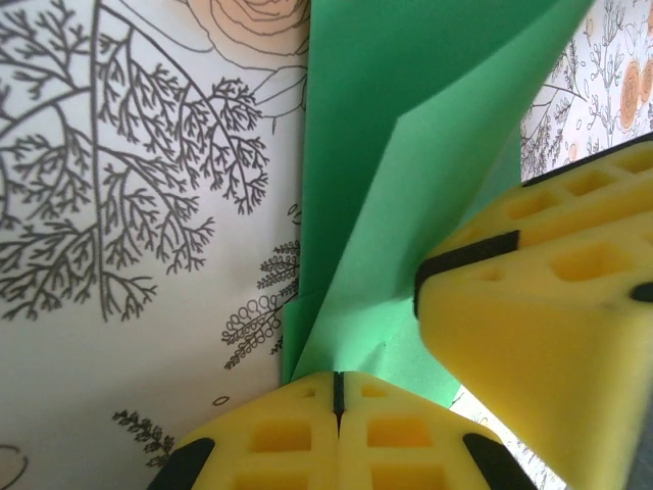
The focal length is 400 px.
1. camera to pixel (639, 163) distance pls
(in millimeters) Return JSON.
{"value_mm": 82}
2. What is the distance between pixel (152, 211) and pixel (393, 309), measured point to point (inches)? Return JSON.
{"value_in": 2.2}
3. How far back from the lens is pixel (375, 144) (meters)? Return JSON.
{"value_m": 0.083}
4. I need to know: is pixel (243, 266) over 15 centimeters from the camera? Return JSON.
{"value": false}
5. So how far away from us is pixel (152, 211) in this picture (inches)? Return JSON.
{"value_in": 2.5}
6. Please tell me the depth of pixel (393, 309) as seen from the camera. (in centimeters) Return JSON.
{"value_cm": 9.1}
